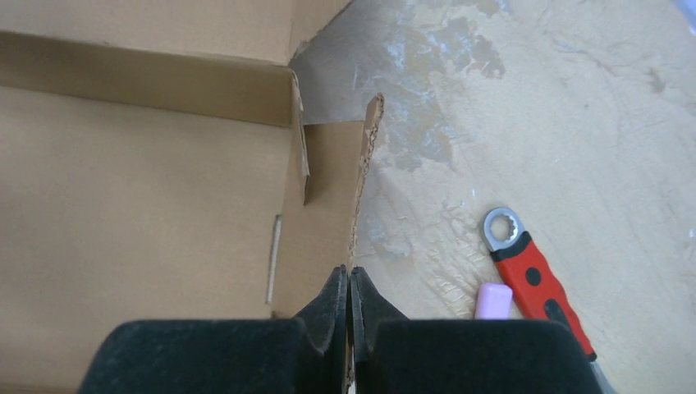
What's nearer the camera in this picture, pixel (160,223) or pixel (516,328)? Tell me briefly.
It looks like pixel (516,328) is nearer.
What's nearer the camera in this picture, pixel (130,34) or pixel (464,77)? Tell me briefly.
It looks like pixel (130,34) is nearer.
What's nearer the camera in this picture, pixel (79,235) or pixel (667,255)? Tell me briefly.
It looks like pixel (79,235) is nearer.
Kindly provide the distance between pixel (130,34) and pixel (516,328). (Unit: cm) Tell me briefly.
20.2 centimeters
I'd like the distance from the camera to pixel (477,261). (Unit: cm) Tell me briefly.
Somewhere near 26.9 centimeters.
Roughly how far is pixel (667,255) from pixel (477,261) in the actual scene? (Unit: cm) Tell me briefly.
17.8 centimeters or so.
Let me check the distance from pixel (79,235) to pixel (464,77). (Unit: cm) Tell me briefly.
Looks like 28.9 centimeters.
